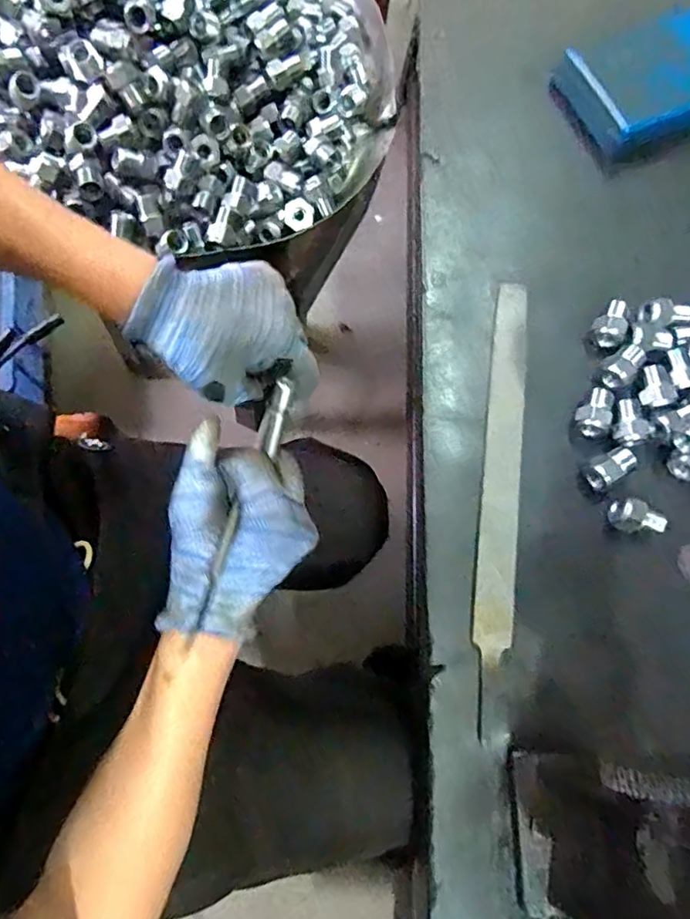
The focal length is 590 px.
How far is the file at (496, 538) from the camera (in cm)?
38.2
